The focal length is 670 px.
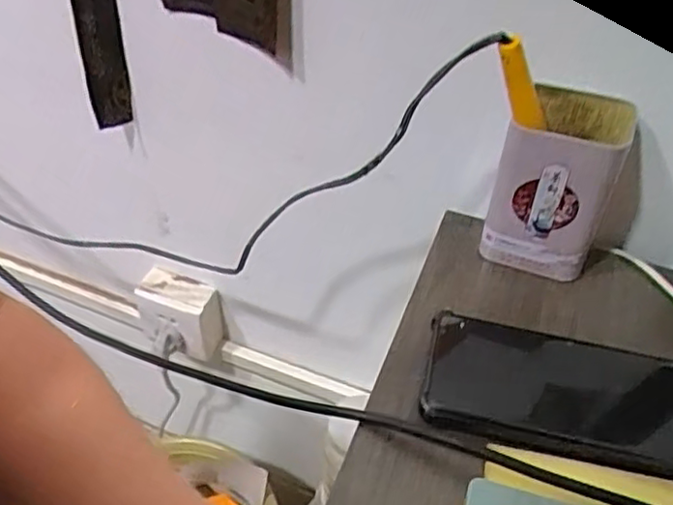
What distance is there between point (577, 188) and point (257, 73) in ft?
0.894

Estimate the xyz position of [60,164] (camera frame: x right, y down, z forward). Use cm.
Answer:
(-29.4, -9.3, 71.8)

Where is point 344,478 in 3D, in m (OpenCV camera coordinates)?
(0.005, 0.125, 0.373)

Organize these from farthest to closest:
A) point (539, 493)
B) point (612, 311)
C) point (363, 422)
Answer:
1. point (612, 311)
2. point (363, 422)
3. point (539, 493)

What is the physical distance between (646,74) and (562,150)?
25.7cm

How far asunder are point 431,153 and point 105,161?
35.3 centimetres

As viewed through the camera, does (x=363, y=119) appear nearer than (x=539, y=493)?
No

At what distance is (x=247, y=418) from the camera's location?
3.025ft

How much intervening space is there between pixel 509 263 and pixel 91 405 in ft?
0.964

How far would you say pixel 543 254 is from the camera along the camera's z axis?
1.522 ft

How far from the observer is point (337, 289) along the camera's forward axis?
69.0 centimetres

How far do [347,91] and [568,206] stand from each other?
201 millimetres

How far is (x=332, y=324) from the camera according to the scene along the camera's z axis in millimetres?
722

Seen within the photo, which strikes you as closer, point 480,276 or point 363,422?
point 363,422

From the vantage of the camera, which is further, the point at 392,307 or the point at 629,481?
the point at 392,307

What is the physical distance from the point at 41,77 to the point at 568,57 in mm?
474

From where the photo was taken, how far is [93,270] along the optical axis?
819mm

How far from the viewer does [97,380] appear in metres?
0.337

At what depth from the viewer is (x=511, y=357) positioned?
0.562 m

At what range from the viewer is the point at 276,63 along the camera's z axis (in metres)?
0.536

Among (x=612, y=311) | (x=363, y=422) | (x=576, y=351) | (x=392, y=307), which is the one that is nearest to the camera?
(x=363, y=422)

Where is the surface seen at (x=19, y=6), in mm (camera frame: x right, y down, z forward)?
(-279, -217, 595)

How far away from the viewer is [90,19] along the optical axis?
564 mm
